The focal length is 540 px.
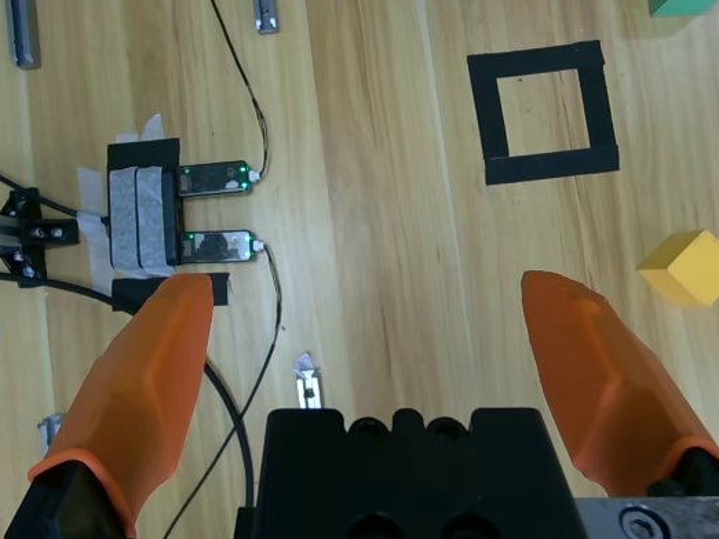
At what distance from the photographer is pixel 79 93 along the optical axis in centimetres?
40.9

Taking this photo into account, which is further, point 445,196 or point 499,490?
point 445,196

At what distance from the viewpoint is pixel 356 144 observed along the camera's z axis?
410mm

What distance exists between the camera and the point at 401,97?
0.41m

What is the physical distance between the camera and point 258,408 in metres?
0.40

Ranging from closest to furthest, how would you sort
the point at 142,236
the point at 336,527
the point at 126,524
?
1. the point at 336,527
2. the point at 126,524
3. the point at 142,236

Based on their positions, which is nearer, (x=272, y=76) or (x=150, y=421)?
(x=150, y=421)

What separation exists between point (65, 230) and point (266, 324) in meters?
0.17

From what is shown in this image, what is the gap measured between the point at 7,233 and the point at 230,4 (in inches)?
9.36

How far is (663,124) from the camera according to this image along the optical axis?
412 mm

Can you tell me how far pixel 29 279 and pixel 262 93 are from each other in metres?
0.23

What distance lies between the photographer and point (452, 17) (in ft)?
1.36

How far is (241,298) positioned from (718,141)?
381mm

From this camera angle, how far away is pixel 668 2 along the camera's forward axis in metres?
0.40

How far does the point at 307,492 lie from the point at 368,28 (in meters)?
0.41

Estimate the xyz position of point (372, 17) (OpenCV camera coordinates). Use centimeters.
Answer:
(1.0, -19.5, 41.4)

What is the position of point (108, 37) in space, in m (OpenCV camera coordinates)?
(-0.197, -0.181, 0.411)

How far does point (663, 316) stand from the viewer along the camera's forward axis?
0.41m

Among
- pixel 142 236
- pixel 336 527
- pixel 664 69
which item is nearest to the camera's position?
pixel 336 527

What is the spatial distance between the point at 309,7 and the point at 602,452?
0.40 metres

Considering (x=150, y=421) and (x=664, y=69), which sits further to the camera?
(x=664, y=69)

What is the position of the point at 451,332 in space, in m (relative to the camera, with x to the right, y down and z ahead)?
(0.068, 0.047, 0.405)

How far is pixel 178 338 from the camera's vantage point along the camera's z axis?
0.12 m
